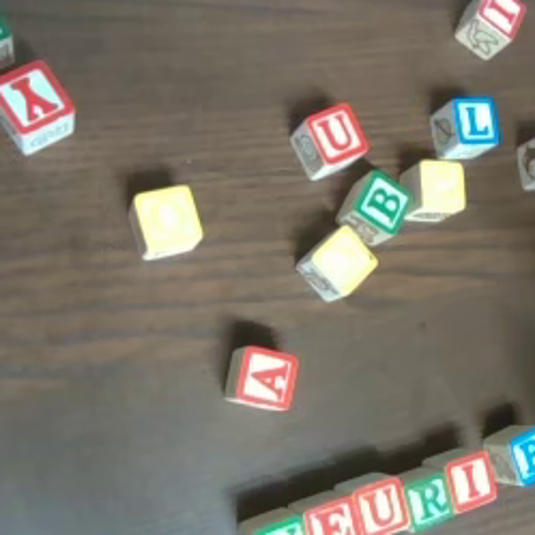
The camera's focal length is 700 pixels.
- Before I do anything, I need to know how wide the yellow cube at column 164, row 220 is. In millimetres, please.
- Around 32 mm
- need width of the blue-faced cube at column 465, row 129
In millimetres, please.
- Around 42 mm
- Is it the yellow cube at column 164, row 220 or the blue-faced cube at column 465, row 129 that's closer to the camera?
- The yellow cube
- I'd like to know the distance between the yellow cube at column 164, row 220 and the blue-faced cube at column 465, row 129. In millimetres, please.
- Around 196 mm
